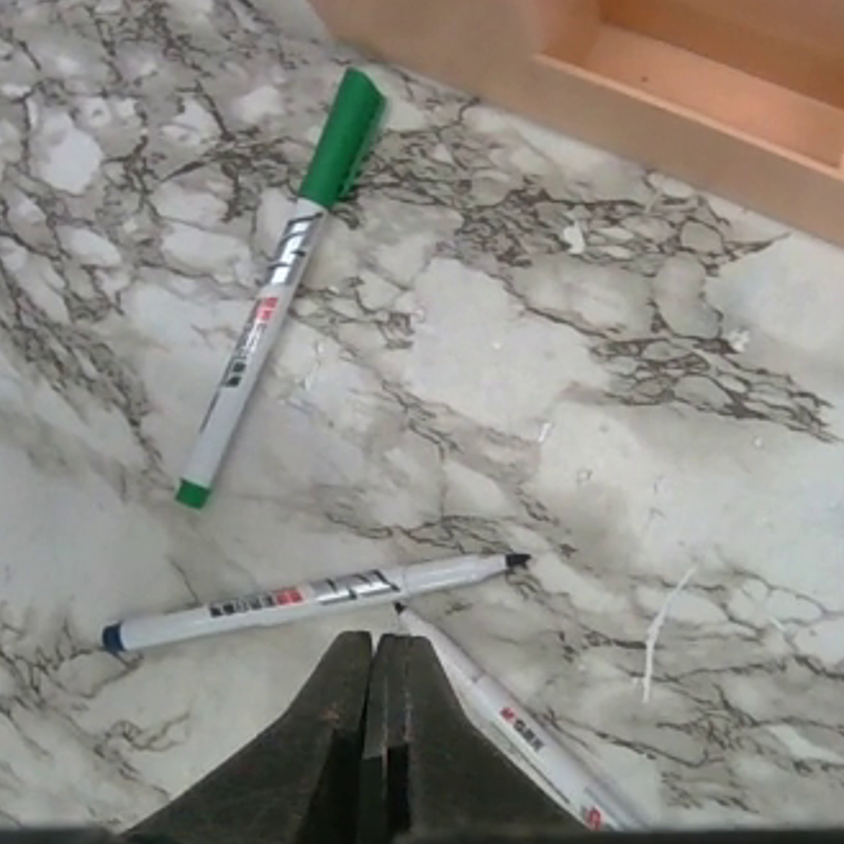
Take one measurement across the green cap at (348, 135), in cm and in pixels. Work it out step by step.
True span: about 3.9 cm
Edges: (321, 204), (370, 79)
Apparent span = sqrt((370 - 321)^2 + (204 - 79)^2) = 134 px
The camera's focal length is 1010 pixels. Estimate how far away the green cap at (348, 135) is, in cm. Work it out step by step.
Distance = focal length * true span / apparent span = 1010 * 3.9 / 134 = 29.4 cm
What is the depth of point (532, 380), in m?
0.293
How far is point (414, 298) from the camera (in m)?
0.303
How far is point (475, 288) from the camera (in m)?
0.299
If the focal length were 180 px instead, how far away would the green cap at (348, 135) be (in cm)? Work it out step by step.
Distance = focal length * true span / apparent span = 180 * 3.9 / 134 = 5.2 cm
